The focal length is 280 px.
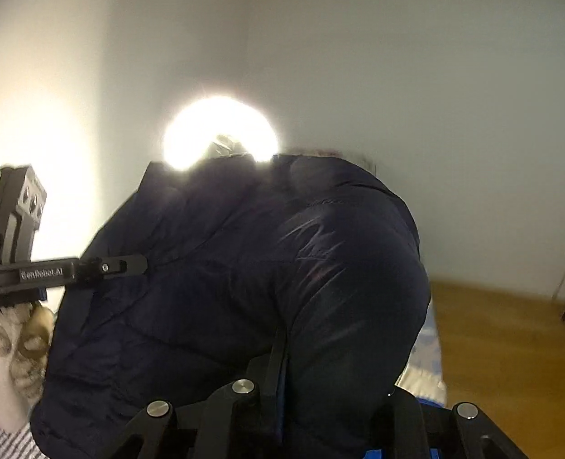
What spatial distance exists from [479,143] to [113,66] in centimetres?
163.2

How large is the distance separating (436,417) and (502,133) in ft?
5.203

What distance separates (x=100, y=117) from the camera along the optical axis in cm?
70.5

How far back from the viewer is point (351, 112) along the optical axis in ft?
4.325

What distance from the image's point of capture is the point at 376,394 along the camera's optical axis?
71 mm

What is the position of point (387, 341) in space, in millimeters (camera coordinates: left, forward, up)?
(-34, 80, -36)

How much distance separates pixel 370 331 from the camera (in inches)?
3.21

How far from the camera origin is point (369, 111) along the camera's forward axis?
1282 millimetres

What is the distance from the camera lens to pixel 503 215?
3.864ft

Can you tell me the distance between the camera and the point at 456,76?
3.457ft

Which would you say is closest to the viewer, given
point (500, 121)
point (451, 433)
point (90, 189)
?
point (451, 433)

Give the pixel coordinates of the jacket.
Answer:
(239,286)

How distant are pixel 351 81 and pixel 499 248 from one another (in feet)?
4.082

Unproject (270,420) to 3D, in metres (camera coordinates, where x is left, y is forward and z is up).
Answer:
(0.005, 0.066, -0.054)

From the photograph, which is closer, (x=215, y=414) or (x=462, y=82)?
(x=215, y=414)

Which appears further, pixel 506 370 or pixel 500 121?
pixel 500 121

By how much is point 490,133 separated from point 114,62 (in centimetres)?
167.9

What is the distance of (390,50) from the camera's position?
112.3 centimetres
